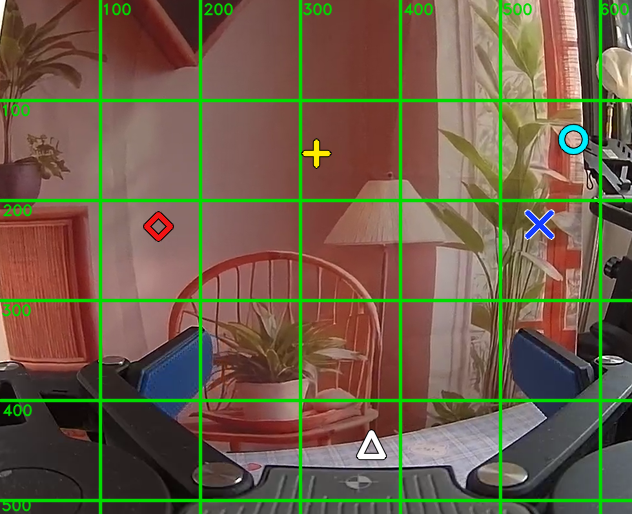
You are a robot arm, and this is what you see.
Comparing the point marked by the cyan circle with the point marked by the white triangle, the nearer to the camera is the point marked by the white triangle.
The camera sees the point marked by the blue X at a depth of 96.7cm.
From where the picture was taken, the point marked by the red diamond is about 81.0cm away.
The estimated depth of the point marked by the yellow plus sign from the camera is 84.2cm.
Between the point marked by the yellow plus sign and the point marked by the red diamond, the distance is 30.9cm.
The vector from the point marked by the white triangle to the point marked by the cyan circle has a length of 78.2cm.
